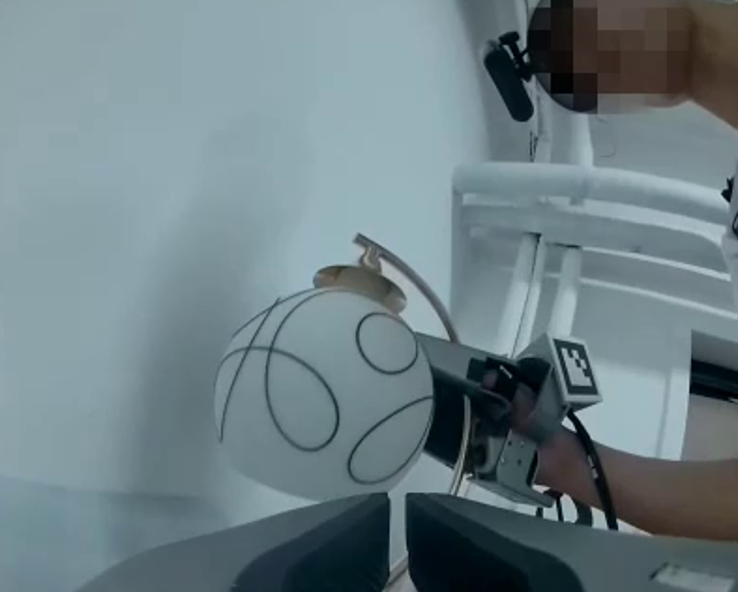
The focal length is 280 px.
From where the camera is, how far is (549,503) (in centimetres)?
17.9

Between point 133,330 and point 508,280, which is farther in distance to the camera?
point 508,280

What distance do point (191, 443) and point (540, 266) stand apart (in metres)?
1.354

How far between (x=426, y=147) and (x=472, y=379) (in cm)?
96.7

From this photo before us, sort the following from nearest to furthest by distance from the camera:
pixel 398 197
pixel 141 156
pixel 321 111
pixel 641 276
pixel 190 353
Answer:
pixel 141 156 < pixel 190 353 < pixel 321 111 < pixel 398 197 < pixel 641 276

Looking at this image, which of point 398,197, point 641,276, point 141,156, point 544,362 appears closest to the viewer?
point 544,362

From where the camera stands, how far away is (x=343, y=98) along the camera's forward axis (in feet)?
2.021

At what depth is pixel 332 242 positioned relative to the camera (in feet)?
2.173

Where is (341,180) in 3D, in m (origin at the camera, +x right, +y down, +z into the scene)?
(-0.064, -0.274, 0.659)

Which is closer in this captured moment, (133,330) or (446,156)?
(133,330)

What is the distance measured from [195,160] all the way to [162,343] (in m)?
0.288

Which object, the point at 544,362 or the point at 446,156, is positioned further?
the point at 446,156

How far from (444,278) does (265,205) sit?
909 mm

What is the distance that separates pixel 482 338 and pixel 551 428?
1183mm

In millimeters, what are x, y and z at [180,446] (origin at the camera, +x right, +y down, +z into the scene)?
(-337, 254, 402)

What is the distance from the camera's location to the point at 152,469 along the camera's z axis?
14.06 inches

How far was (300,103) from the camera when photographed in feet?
1.735

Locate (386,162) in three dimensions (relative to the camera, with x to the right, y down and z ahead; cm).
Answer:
(4.8, -38.6, 79.1)

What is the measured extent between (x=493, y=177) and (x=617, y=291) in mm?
806

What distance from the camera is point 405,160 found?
2.843 feet

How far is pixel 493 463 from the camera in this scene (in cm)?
18.7

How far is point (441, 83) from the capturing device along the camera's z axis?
0.995 m

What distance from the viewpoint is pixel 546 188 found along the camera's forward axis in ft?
3.250
